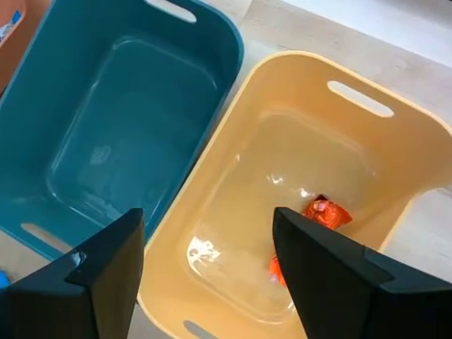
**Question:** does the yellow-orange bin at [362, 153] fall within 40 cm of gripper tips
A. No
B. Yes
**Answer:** B

